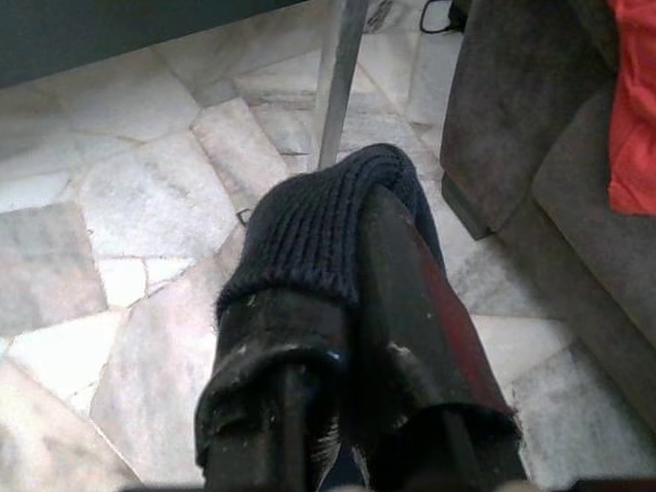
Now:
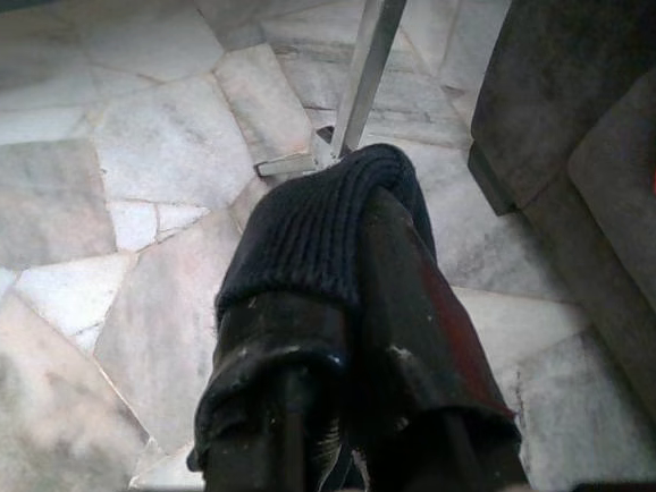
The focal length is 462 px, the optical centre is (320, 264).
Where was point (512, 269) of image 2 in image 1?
[495, 290]
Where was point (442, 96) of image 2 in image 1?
[410, 132]
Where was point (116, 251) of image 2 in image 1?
[107, 308]
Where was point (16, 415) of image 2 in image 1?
[13, 485]
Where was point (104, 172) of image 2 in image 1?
[92, 233]
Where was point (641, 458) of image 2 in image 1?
[645, 467]
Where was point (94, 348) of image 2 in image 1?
[90, 408]
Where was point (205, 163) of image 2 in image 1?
[189, 216]
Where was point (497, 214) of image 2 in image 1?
[475, 239]
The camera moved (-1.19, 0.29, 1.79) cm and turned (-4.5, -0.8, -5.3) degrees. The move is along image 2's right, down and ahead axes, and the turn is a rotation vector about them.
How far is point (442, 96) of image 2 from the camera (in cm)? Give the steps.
Same point in image 1: (410, 132)
Lens distortion: small
Corrected for the turn = (410, 132) rotated by (4.5, 0.8, 5.3) degrees = (433, 101)
Shift in x = 433 - 442 = -9 px, too small to triangulate
Estimated depth: about 87.7 cm
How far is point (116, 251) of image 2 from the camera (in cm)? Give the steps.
Same point in image 1: (107, 308)
Lens distortion: small
Corrected for the turn = (107, 308) rotated by (4.5, 0.8, 5.3) degrees = (114, 252)
Shift in x = 114 - 116 = -2 px, too small to triangulate
Estimated depth: about 75.1 cm
